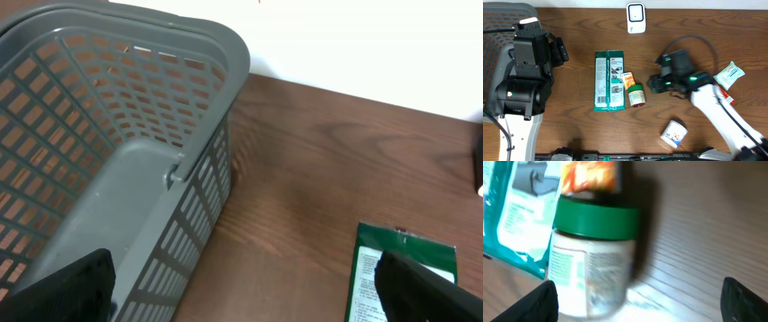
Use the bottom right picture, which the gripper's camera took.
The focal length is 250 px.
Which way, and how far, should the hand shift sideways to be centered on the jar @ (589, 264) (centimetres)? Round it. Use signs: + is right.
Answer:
-3
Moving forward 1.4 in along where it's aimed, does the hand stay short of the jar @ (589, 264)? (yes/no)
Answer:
yes
